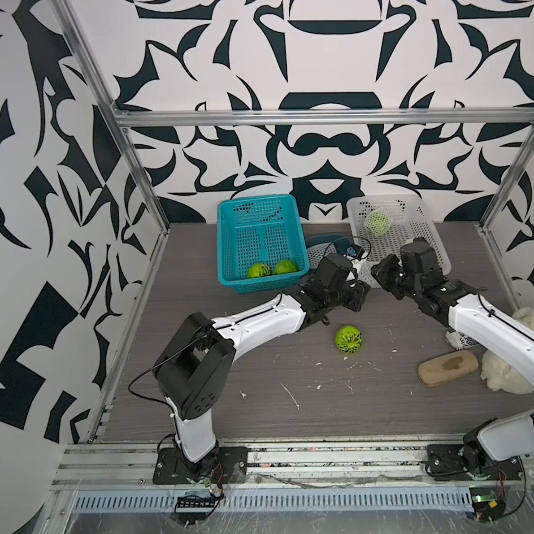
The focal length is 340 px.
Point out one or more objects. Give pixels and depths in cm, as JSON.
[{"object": "green custard apple sleeved", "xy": [377, 223], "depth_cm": 113.1}, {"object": "white foam net sleeve", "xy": [377, 222], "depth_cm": 112.8}, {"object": "green custard apple", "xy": [348, 340], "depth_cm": 88.0}, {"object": "tan sponge block", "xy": [432, 371], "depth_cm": 86.1}, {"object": "teal perforated plastic basket", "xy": [252, 230], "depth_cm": 120.1}]
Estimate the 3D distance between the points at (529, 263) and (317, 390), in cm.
73.0
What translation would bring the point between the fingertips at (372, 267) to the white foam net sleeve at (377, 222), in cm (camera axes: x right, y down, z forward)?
6.3, -14.5, 26.1
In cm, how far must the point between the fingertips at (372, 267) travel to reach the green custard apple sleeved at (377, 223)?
30.6
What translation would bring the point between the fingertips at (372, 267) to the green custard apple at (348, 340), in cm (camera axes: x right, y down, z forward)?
-6.0, 18.8, 1.3
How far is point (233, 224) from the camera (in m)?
1.19
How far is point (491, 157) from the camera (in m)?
1.07
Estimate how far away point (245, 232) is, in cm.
119.9
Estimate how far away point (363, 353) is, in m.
0.93
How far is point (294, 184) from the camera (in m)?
1.15
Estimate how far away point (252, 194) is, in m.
1.15
